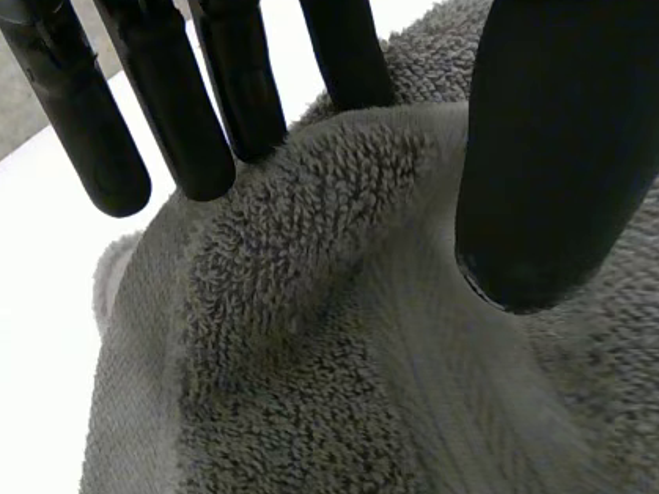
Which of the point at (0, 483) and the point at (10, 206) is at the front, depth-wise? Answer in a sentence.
The point at (0, 483) sits closer.

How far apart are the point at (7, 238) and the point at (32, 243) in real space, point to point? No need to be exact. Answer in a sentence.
I get 37 mm.

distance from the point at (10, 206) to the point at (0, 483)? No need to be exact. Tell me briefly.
Around 274 mm.

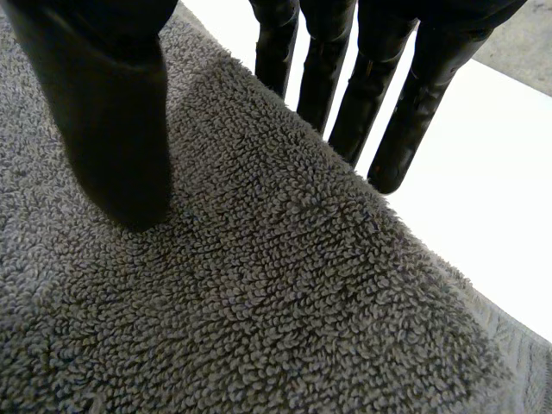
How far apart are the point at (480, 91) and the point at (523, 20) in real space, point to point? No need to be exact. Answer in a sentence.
I get 167 mm.

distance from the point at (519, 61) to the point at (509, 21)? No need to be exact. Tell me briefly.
Around 72 mm.

